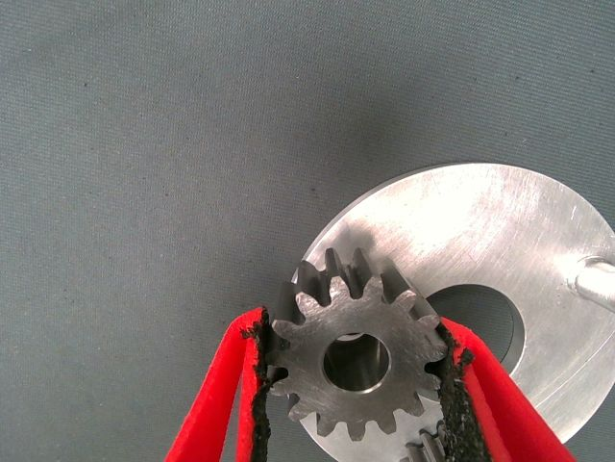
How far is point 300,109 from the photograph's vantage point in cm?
12.2

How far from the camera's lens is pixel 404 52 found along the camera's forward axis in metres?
0.119

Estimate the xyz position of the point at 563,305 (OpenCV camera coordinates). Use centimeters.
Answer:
(9.2, 2.6, 13.6)

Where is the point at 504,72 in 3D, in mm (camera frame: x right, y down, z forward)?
(63, -54, 123)

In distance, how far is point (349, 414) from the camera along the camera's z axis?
8.8 cm

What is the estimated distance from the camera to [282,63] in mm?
118

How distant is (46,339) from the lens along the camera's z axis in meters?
0.136

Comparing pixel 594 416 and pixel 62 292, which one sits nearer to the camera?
pixel 62 292

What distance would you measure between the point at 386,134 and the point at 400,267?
45 millimetres

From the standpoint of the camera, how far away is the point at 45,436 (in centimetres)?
14.6

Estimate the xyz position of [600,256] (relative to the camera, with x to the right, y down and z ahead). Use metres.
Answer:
(0.102, 0.008, 0.131)

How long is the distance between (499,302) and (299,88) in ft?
0.348

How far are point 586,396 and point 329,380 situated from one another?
0.406 ft

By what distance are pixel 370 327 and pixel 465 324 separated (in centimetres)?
7.6

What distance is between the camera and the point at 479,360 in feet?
0.248

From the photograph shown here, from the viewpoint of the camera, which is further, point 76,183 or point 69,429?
point 69,429

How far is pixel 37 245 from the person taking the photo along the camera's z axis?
0.420ft

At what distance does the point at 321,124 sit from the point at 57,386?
0.455 feet

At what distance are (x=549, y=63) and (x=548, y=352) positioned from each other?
0.104 m

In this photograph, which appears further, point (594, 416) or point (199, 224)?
point (594, 416)

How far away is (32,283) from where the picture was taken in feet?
0.430
